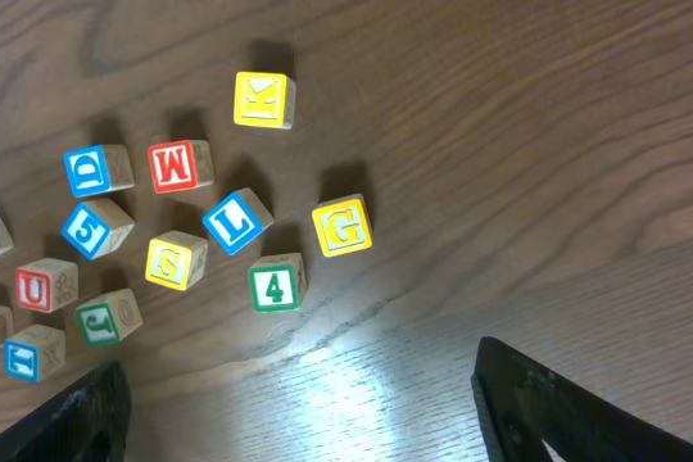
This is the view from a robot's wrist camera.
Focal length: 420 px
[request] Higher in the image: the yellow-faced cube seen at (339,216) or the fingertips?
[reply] the yellow-faced cube seen at (339,216)
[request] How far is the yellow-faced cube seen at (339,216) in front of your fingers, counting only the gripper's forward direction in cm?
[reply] about 15 cm
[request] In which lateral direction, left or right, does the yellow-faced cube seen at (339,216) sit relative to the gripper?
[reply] right
